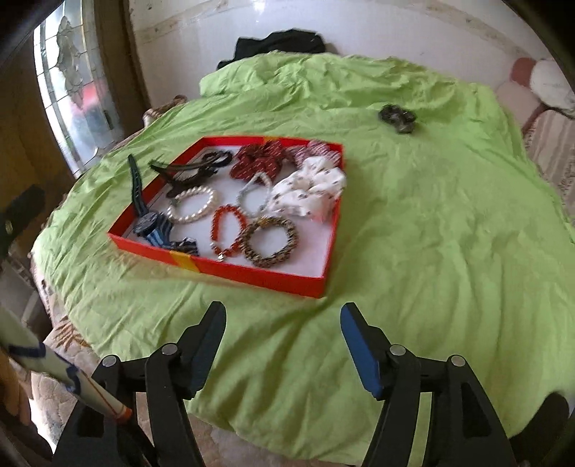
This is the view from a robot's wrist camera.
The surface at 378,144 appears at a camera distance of 37.9cm.
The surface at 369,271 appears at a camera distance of 19.7cm.
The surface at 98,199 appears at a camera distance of 29.1cm.
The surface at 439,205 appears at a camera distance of 26.3cm.
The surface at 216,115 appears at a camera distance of 51.2cm.
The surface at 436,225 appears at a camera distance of 23.8cm.
